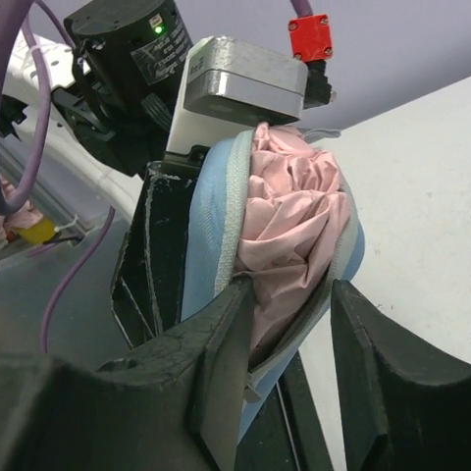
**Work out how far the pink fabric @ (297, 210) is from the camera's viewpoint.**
approx. 13.9 cm

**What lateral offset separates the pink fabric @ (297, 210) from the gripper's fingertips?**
0.3 cm to the right

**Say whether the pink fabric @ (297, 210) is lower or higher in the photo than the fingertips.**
higher

